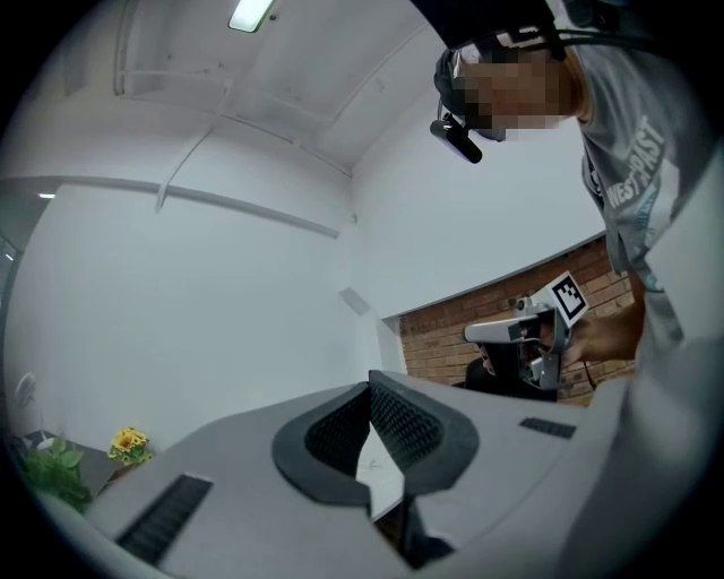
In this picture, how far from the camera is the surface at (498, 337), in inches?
Depth: 7.5 inches.
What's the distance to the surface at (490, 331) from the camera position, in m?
The depth is 0.198 meters.
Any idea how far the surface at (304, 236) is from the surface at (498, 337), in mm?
Roughly 1210 millimeters in a straight line.
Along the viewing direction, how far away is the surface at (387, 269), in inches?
43.7 inches from the camera.
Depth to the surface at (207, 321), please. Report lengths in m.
0.617 meters, roughly.
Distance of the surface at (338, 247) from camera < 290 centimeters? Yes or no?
yes
